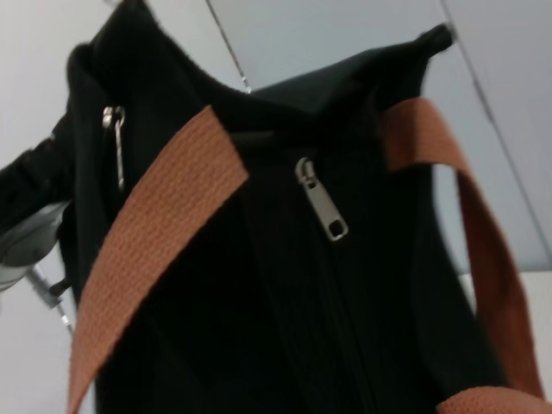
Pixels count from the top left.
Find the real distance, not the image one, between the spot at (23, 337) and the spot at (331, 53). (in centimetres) 51.5cm
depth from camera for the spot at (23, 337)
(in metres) 0.658m
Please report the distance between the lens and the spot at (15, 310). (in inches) 25.8in
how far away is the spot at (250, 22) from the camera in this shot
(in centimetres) 72.2cm
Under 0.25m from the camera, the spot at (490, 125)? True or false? False
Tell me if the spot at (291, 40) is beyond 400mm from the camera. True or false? True
